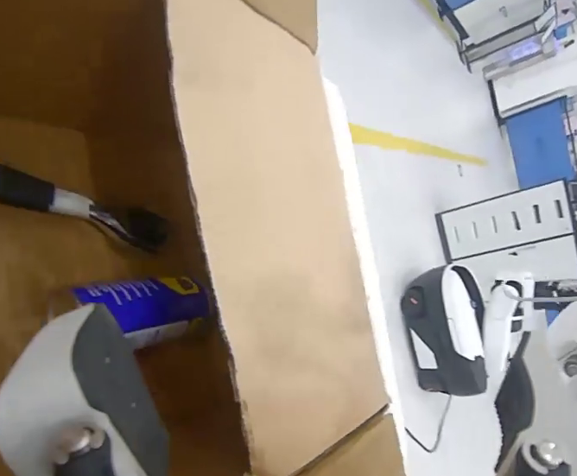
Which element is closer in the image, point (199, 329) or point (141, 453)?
point (141, 453)

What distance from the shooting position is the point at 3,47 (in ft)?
0.72

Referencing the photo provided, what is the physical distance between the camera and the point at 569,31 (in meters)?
5.23

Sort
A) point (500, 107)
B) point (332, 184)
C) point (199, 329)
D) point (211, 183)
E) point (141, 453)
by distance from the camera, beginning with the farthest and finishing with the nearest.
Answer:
point (500, 107) > point (199, 329) > point (332, 184) > point (211, 183) > point (141, 453)

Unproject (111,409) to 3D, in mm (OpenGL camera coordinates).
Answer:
(-37, -35, -83)

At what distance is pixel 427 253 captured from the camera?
107.36 inches

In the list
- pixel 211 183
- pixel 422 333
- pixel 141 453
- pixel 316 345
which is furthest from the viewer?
pixel 422 333

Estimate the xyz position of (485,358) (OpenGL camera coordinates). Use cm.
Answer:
(102.9, -61.4, -201.5)

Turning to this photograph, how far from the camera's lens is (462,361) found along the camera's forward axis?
1930 mm

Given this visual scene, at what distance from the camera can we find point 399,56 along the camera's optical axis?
312.6 centimetres

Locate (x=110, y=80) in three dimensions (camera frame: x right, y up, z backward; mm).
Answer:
(-104, 91, -266)

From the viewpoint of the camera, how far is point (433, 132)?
11.137 feet

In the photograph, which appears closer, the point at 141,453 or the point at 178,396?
the point at 141,453

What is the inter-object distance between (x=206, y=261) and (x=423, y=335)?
6.789 feet

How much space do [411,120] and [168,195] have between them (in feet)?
9.76

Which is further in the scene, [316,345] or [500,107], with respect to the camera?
[500,107]

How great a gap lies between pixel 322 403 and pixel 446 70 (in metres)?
4.54

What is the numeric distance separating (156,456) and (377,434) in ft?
0.57

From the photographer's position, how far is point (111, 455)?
72mm

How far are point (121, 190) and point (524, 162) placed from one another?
6.57 metres

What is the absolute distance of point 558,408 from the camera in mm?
88

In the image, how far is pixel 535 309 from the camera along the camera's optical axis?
1.95 metres

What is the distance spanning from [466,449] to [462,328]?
1.06 meters
